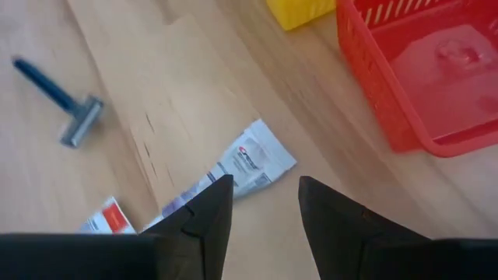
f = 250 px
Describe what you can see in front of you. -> Your two dark gripper fingers are above a light brown wooden surface, with a white tube-like item lying just beyond them. A red plastic bin and part of something yellow are toward the upper right, while a blue-handled object with a grey head and a white item with red and blue markings are on the left.
Moving forward 2 centimeters along where it's aimed, does the hand stay short of the point @ 249,163? (Y/N) -> Y
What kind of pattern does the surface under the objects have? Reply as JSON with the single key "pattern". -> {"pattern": "wood grain"}
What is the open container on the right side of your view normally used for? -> Holding or storing items
